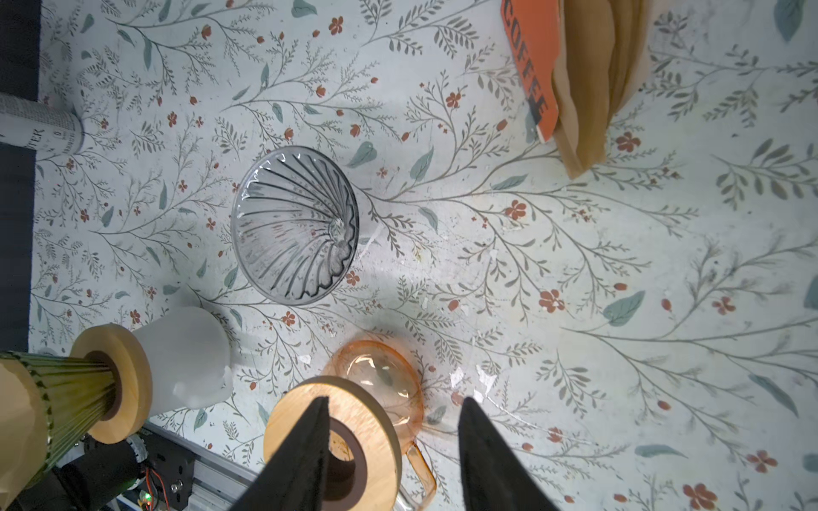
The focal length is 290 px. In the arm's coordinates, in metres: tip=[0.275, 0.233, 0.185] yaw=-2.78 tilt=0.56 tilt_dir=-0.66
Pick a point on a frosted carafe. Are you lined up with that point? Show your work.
Frosted carafe: at (177, 354)
Where the gripper would land: (452, 309)
Gap right in the picture ≈ -0.259 m
Gap up in the picture ≈ -0.045 m
Picture right, in the arm's axes = (cos(yaw), sin(yaw)) = (cos(-2.78), sin(-2.78)) = (-0.935, -0.354)
Picture up, in the arm's axes = (-sin(yaw), cos(yaw)) = (0.354, -0.935)
Move = gap right × picture right + gap up × picture up = -0.259 × (-0.935, -0.354) + (-0.045) × (0.354, -0.935) = (0.226, 0.134) m
Target = tip + move = (0.275, 0.233) + (0.226, 0.134) = (0.501, 0.367) m
Length of the move = √(0.226² + 0.134²) = 0.263 m
Lined up (within 0.02 m)? 0.263 ≥ 0.02, so no
